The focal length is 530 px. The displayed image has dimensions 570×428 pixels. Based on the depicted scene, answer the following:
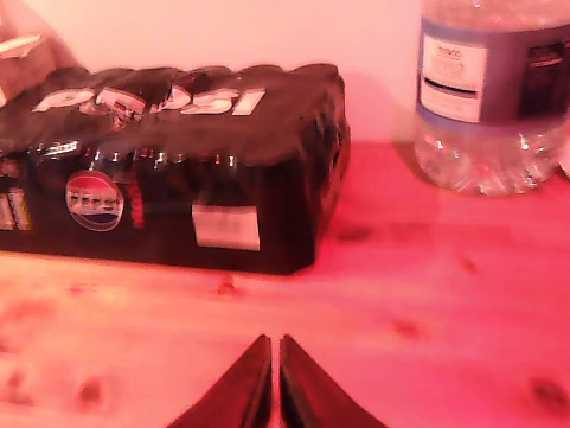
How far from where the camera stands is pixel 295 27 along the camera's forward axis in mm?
647

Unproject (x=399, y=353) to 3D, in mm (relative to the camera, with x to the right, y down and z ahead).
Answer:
(88, 107, 408)

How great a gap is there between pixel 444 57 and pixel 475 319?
248 mm

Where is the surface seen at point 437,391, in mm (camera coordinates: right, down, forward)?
(107, 125, 376)

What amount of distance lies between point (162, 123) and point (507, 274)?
0.349m

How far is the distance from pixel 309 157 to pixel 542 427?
268 mm

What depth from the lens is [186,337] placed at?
0.442m

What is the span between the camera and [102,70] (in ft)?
2.288

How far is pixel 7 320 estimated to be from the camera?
478 mm

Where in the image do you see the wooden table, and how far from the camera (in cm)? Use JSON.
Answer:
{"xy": [447, 307], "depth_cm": 44.7}

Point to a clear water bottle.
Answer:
(497, 70)

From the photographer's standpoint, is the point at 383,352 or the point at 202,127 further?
the point at 202,127

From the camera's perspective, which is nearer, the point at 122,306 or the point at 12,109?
the point at 122,306

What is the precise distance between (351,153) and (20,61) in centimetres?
44.6

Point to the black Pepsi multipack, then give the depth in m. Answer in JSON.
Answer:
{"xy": [152, 171], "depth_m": 0.472}

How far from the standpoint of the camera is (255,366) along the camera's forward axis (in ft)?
0.356

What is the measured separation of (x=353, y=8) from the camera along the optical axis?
24.38 inches

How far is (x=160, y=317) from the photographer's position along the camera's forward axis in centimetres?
46.6

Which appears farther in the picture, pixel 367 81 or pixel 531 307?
pixel 367 81

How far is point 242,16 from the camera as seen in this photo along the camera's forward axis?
656 mm
